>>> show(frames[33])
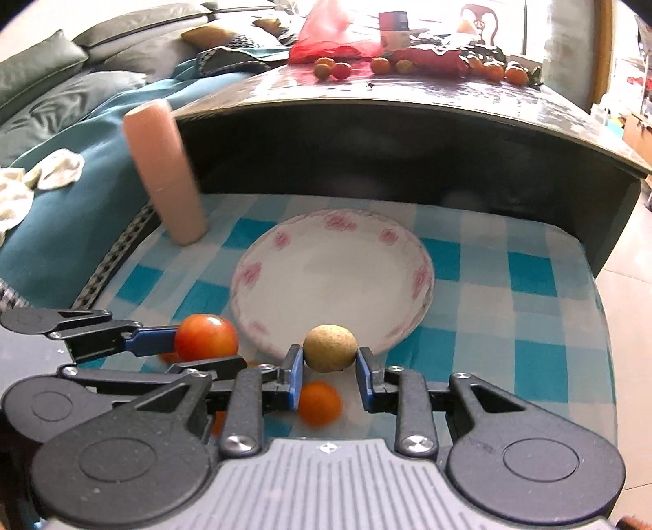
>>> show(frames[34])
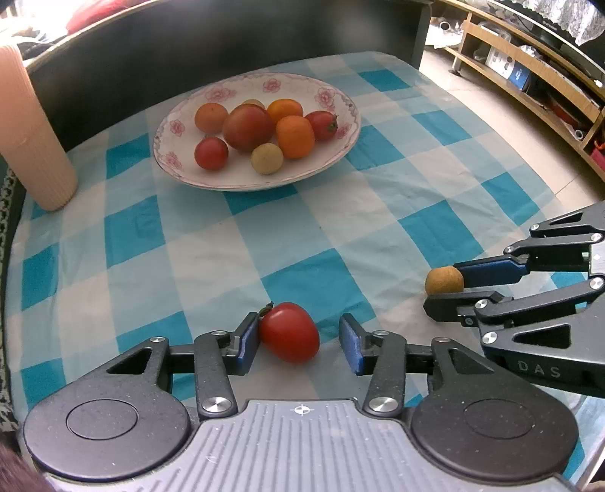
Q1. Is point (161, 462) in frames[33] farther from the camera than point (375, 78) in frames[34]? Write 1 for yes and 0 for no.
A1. 0

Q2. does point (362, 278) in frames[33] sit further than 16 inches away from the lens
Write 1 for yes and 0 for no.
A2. 0

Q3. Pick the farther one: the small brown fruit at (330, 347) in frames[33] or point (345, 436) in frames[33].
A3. point (345, 436) in frames[33]

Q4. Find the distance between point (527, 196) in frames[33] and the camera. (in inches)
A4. 11.5

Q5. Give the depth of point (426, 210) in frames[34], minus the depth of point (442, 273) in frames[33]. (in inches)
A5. -3.1

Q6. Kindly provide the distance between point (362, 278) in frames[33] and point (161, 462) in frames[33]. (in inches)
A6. 10.3

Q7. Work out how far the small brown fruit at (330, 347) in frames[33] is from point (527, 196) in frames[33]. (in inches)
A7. 12.2

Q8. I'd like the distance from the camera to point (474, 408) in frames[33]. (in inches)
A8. 2.6

